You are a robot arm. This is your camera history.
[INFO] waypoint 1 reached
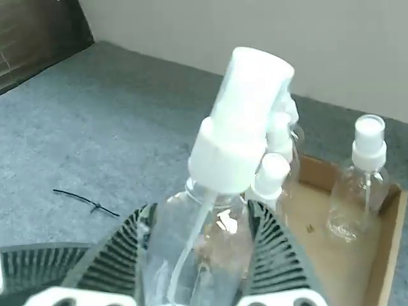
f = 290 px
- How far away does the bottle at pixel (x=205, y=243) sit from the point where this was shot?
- 105 mm
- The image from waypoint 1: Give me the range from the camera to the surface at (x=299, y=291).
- 78 mm
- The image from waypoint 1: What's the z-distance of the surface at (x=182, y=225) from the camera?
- 104 mm
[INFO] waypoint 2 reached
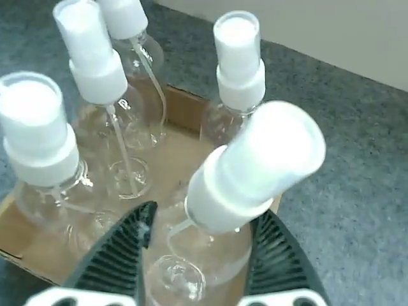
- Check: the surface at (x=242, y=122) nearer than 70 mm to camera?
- No
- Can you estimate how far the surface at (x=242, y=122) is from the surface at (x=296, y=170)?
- 96 mm
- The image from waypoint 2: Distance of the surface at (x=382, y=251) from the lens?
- 221 mm
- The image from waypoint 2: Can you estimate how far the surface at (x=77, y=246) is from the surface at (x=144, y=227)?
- 125 mm
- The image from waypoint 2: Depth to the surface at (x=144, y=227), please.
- 101 mm
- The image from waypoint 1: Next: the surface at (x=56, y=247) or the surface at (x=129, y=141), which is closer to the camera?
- The surface at (x=56, y=247)
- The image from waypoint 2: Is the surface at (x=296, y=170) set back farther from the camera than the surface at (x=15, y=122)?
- No
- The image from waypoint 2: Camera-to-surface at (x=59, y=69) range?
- 284 mm
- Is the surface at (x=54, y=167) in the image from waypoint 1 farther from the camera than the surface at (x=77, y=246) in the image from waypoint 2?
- Yes
